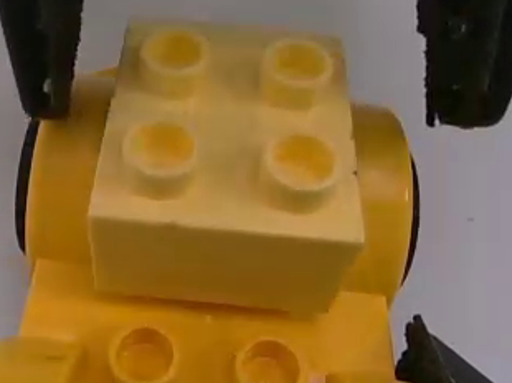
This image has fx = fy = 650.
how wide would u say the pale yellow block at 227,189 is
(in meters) Approximately 0.033m.
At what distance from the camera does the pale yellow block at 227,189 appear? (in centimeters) Approximately 8.0cm.
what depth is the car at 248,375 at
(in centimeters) Approximately 8.6cm.
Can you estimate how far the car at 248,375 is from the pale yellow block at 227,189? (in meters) Approximately 0.026m.
